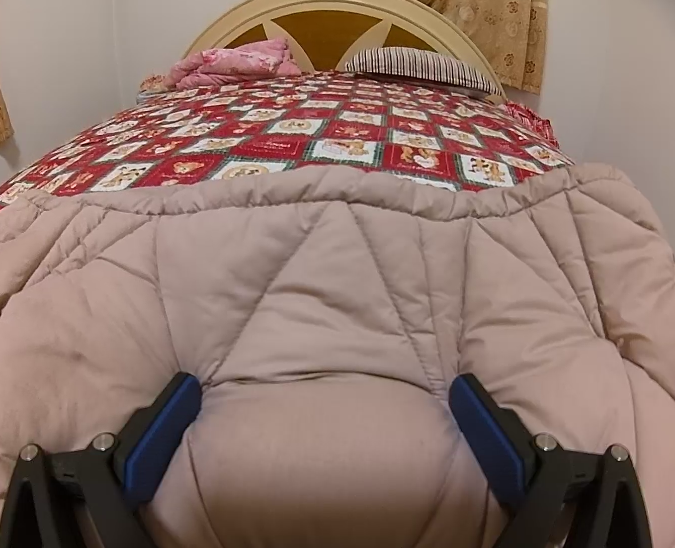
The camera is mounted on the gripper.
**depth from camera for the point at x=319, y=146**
Approximately 362 mm

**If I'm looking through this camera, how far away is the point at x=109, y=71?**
Approximately 1315 mm

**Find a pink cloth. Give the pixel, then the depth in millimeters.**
x=236, y=66, 988 mm

